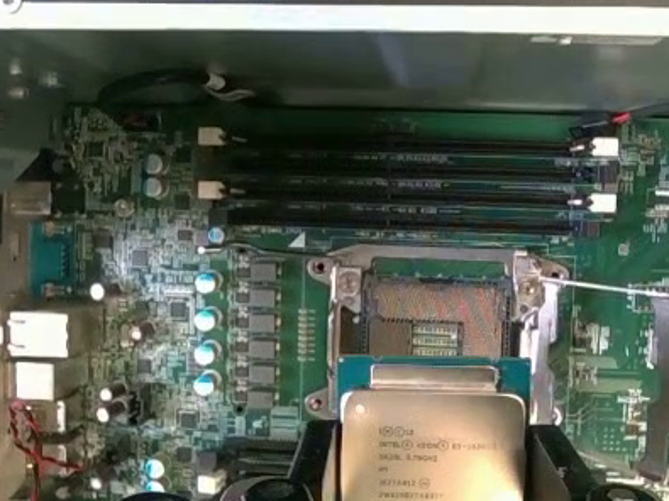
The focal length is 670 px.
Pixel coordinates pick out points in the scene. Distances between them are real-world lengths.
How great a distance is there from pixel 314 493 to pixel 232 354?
0.17 metres

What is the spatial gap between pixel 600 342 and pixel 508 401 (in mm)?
140

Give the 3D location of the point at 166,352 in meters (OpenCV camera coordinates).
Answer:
(-0.070, 0.043, 0.286)

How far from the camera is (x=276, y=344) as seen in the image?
0.907 feet

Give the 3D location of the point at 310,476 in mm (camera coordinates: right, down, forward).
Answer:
(-4, 40, 118)

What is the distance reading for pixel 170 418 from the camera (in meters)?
0.29

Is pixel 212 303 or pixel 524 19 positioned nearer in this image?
pixel 524 19

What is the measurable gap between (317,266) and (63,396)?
11.4cm

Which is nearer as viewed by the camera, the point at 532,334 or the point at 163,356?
the point at 532,334

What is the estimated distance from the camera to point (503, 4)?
11.2cm

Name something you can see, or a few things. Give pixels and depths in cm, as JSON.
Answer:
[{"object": "open CPU socket", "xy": [427, 317], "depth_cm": 26.3}]

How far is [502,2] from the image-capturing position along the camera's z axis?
0.11 m

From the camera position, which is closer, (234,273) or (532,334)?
(532,334)

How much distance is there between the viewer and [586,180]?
0.806 ft

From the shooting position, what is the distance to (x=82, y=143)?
0.29 meters

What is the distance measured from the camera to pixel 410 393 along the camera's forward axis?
14.1 cm

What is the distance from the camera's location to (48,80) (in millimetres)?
225

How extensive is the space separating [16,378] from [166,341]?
0.189 ft
